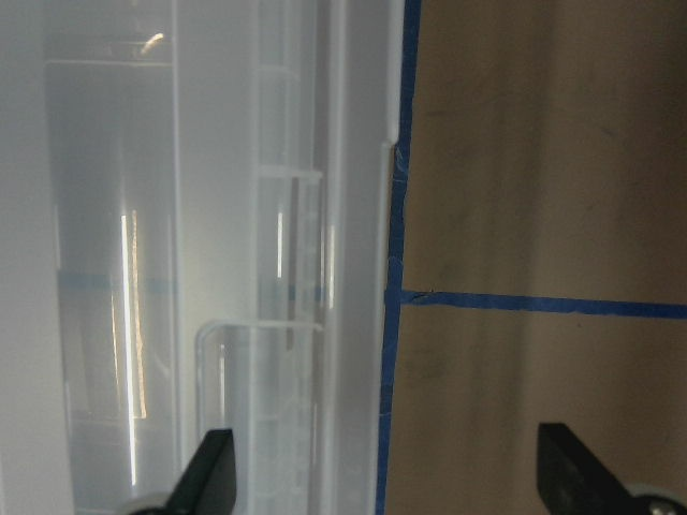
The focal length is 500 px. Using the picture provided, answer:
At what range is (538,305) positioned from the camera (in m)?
0.336

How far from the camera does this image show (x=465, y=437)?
1.153ft

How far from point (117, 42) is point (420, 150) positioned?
20.0 centimetres

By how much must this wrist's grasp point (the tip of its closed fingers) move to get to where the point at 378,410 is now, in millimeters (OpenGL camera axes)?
(11, -49, -188)

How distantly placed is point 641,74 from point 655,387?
8.27 inches

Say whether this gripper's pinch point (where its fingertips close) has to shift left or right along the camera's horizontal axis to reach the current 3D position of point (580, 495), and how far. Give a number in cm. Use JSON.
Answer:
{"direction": "right", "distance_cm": 4.4}

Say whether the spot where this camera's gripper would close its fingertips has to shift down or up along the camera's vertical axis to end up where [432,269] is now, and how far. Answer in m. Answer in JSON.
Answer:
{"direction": "up", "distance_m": 0.049}

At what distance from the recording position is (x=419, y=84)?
31.2 centimetres

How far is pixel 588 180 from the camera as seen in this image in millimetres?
322

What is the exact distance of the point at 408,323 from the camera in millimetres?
338

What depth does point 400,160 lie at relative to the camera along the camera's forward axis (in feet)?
1.050

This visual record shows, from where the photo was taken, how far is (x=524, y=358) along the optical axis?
0.342 m

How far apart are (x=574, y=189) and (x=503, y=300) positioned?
8.5 centimetres

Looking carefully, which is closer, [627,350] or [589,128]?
[589,128]

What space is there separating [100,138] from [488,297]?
273mm

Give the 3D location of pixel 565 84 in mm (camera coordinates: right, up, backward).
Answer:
(137, 109, -312)

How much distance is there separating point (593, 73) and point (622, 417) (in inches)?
9.21

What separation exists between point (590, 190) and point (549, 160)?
3.4 cm

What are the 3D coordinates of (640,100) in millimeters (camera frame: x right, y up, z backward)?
(186, 99, -314)

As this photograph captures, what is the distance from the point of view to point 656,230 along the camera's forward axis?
32.7 cm

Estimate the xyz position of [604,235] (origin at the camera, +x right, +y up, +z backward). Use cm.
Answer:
(17.0, 1.5, -32.8)

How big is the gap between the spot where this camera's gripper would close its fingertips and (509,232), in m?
0.207

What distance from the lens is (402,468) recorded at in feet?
1.166

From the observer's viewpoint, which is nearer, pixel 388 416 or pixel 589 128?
pixel 589 128
